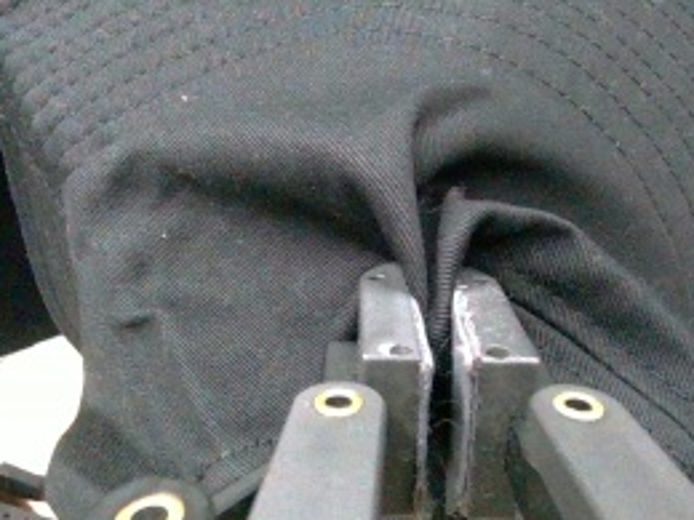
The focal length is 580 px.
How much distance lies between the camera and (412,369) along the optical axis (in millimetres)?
77

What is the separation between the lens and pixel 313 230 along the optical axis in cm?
10.4

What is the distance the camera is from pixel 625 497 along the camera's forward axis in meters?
0.055

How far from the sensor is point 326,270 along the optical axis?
102 millimetres

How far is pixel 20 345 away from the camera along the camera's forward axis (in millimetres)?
1277
